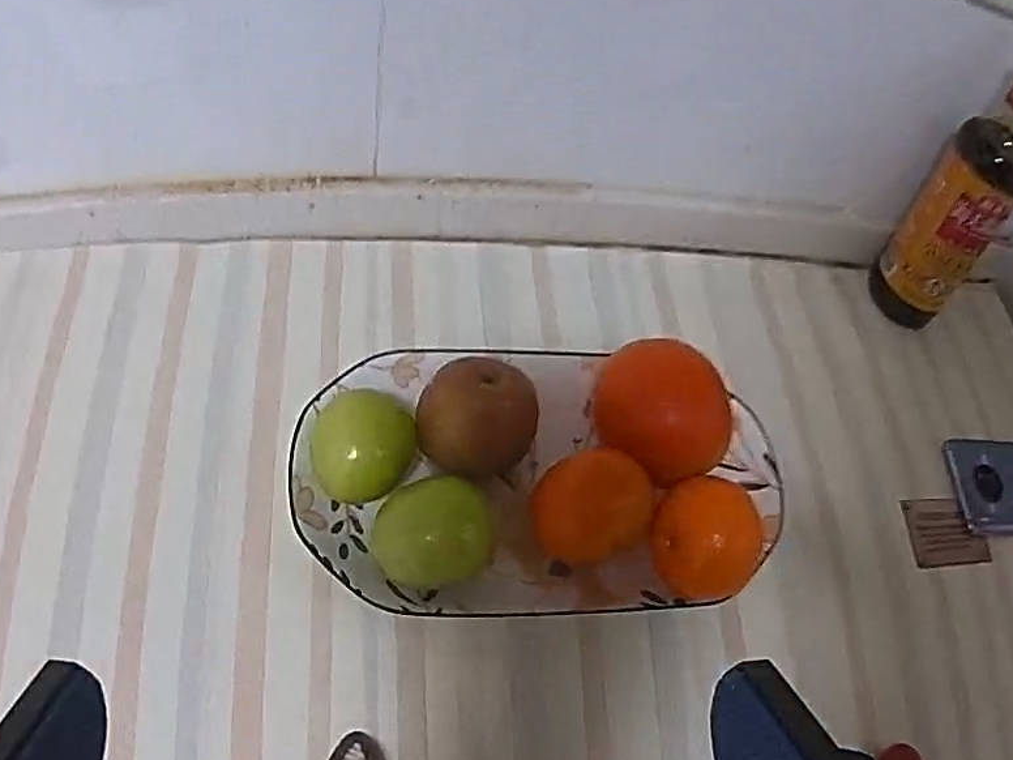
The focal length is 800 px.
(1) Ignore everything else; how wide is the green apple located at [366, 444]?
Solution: I'd estimate 52mm.
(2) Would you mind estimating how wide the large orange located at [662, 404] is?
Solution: The large orange located at [662, 404]: about 78mm.
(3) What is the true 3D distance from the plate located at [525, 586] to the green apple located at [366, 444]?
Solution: Around 109mm.
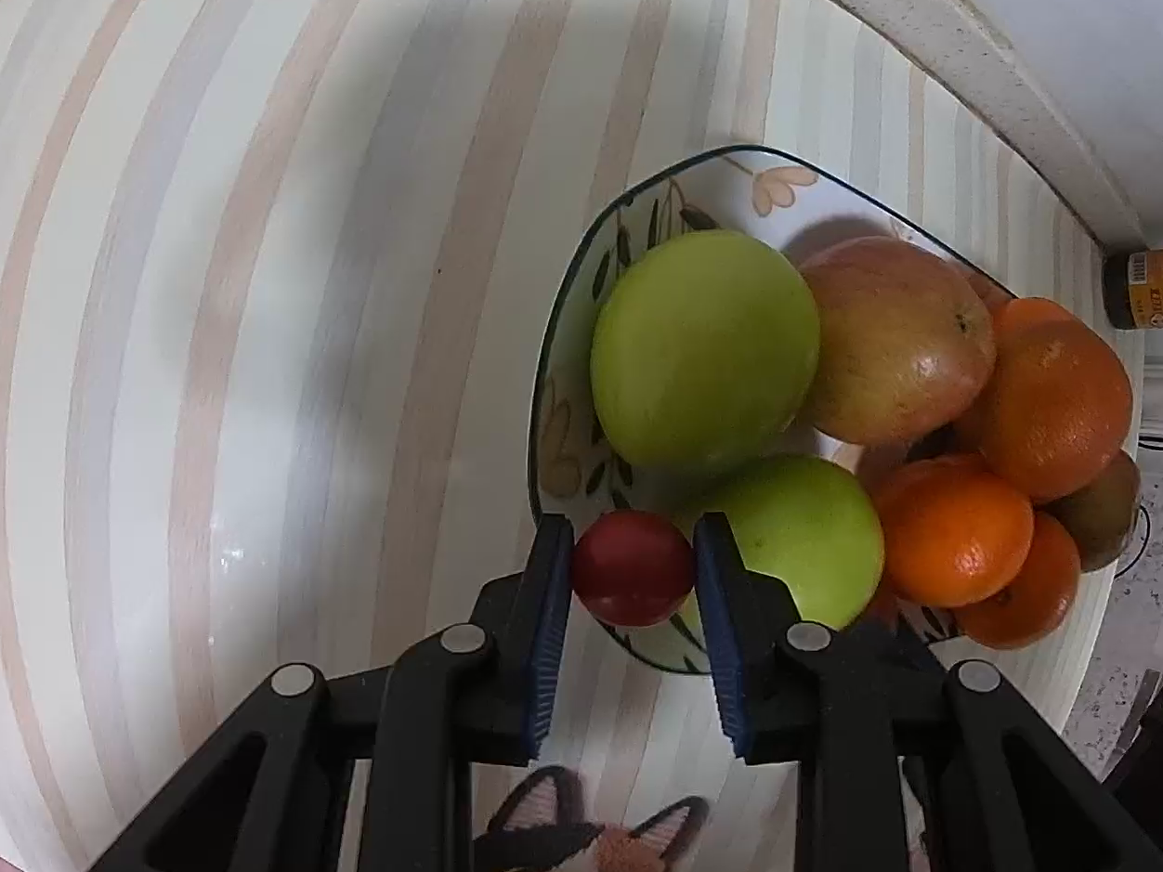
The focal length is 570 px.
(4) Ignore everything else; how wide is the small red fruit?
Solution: I'd estimate 26mm.
